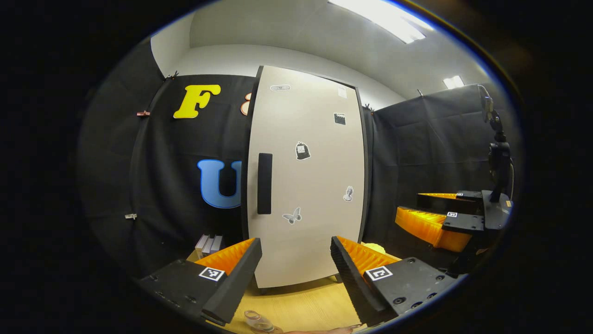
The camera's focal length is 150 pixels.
[request] What's farther from the viewpoint: the surface at 371,159 or the surface at 355,177?
[reply] The surface at 371,159
[request] Give the depth of the handle near 264,183 relative to the camera. (in centimetres) A rough figure will do.
[reply] 34 cm
[request] Along the viewing direction, how far away is the surface at 207,222? (in centimetres) A rough figure will do.
[reply] 69 cm
[request] Depth estimate for the surface at 188,140, please. (in centimetres) A rough figure will do.
[reply] 69 cm
[request] The surface at 344,180 and the surface at 219,79: which of them is farther from the lens?
[reply] The surface at 219,79
[request] Report the depth value at the surface at 211,226. (in centimetres) A rough figure will do.
[reply] 69 cm
[request] Estimate how far the handle near 264,183 lies from the surface at 371,159 in the physical scene. (in centimetres) A rough figure will do.
[reply] 126 cm
[request] How far are the surface at 188,140 and the surface at 207,222 from each other? (in centimetres) A rough figure will do.
[reply] 55 cm
